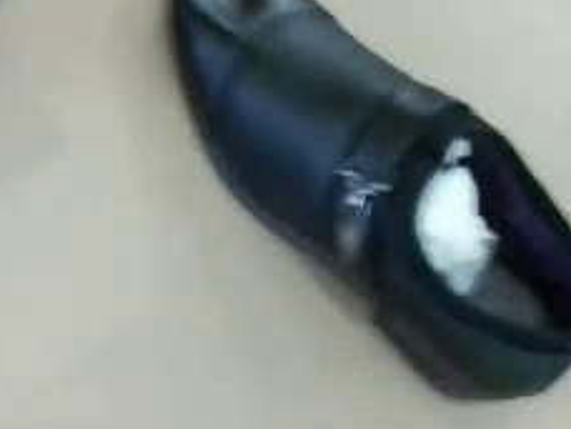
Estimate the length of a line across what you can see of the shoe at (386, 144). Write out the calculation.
Real size ≈ 9.7 cm
Opposite edges: (292, 244), (439, 90)
Size in the image = √((439 - 292)² + (244 - 90)²) = 213 px
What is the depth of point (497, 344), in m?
0.373
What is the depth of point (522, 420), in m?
0.456
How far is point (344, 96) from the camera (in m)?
0.397
